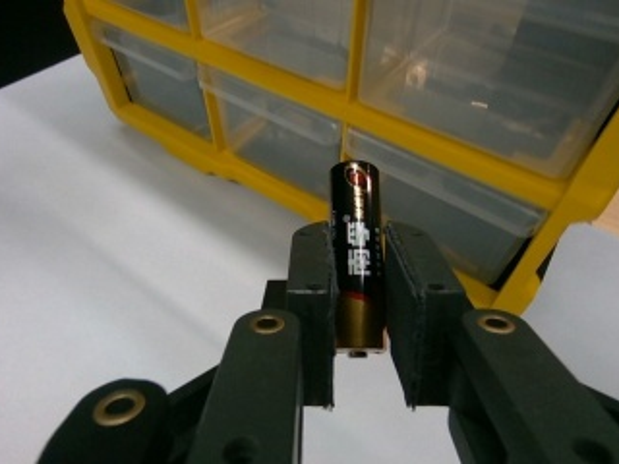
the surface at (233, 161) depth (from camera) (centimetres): 35
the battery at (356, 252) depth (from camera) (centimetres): 11
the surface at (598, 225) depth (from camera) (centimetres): 35
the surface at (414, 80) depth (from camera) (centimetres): 20
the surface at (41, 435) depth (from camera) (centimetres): 24
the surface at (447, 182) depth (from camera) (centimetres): 22
